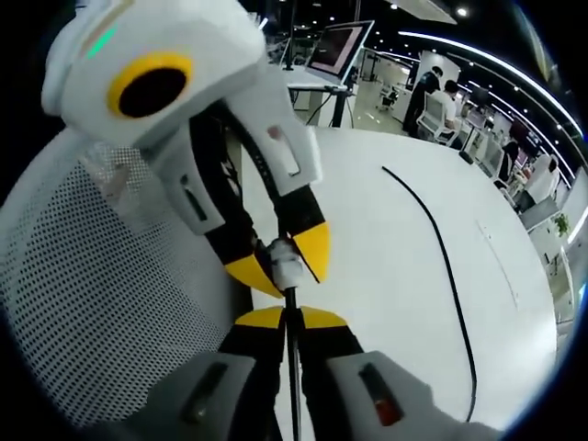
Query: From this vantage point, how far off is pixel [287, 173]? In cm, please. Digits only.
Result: 9.5
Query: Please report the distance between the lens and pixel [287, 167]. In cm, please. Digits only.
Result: 9.4
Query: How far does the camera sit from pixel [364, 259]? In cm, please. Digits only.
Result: 26.8
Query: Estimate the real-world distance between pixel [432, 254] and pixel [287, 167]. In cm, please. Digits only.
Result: 32.7
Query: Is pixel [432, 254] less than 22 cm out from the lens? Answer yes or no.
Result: No.
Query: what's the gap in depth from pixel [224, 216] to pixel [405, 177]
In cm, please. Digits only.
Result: 32.9
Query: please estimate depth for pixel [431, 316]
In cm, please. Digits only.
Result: 21.0
